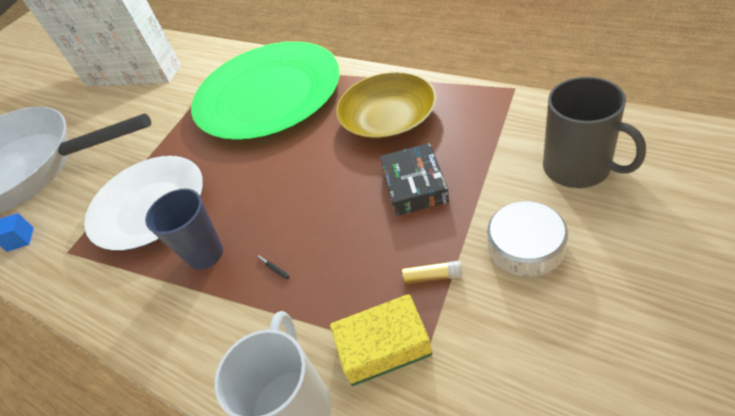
- Distance from the spot at (x=381, y=346) to the bowl located at (x=386, y=104)? Answer in a sentence.
- A straight line from the bowl located at (x=386, y=104) to the spot at (x=381, y=346) would be 0.418 m long.
- distance camera the cup located at (x=190, y=237)
Answer in a sentence.
- The cup located at (x=190, y=237) lies at roughly 0.614 m from the camera.
- Depth to the spot at (x=8, y=92), please. Answer in a sentence.
- Measured from the camera, the spot at (x=8, y=92) is 1.083 m away.
- How far are the battery located at (x=432, y=272) and the sponge located at (x=380, y=340) from each other? Answer in a sentence.
- Between the battery located at (x=432, y=272) and the sponge located at (x=380, y=340), the distance is 0.104 m.
- What's the z-distance of the spot at (x=400, y=52) from the camera? Answer in a sentence.
- From the viewpoint of this photo, the spot at (x=400, y=52) is 2.459 m away.
